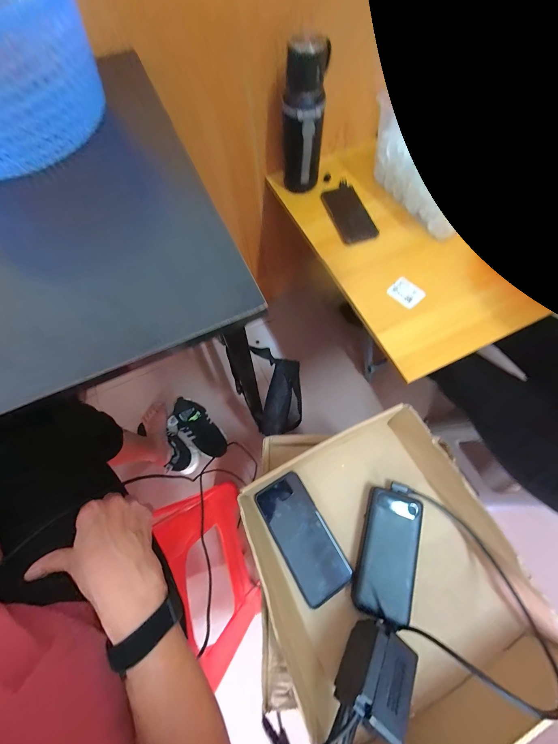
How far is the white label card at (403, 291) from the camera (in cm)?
51.4
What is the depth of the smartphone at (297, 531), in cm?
39.0
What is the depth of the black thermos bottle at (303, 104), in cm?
52.4
